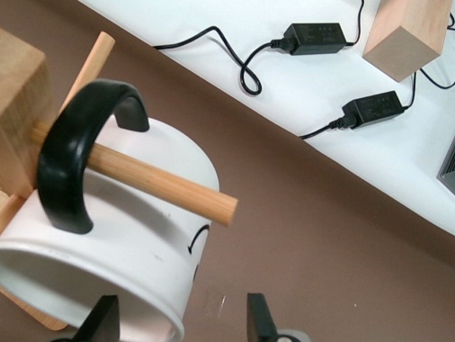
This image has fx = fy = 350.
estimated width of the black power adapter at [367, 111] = 4.6 cm.
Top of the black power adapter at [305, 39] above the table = 2.6 cm.
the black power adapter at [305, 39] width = 5.1 cm.
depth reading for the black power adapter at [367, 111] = 58.9 cm.
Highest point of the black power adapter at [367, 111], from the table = 2.6 cm.
